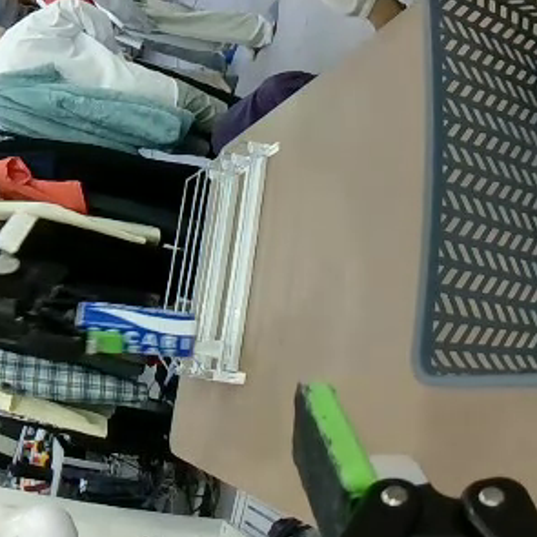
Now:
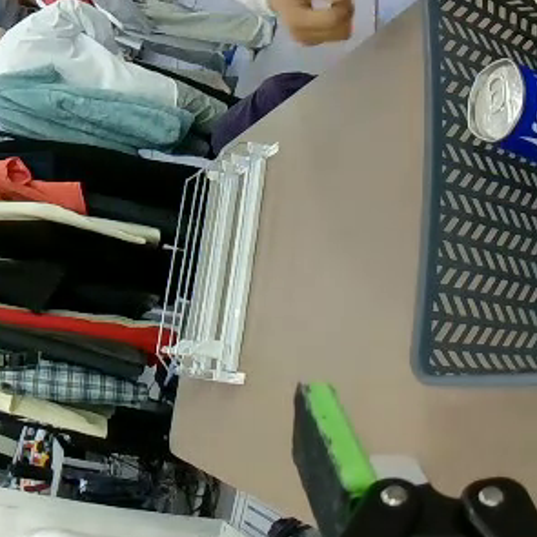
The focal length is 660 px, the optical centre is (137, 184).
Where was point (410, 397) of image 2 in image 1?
[411, 398]
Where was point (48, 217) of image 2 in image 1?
[48, 216]
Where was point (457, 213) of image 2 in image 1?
[459, 213]
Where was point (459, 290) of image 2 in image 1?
[460, 290]
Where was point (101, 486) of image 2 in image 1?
[101, 486]
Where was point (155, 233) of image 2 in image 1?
[156, 233]
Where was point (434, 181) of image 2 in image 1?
[435, 181]
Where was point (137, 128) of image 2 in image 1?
[137, 127]
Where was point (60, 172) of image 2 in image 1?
[61, 171]
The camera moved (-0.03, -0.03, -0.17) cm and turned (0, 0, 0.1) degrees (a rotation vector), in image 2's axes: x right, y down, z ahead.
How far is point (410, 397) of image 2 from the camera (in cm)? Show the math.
Same point in image 1: (411, 398)
Lens distortion: too large to triangulate
Depth by eye ≈ 55.1 cm
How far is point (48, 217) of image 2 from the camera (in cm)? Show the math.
Same point in image 1: (48, 216)
Lens distortion: small
Corrected for the turn = (48, 216) rotated by (0, 0, -0.1) degrees = (48, 216)
Parallax in y = 216 − 217 = -1 px, too small to triangulate
Depth by eye ≈ 156.0 cm
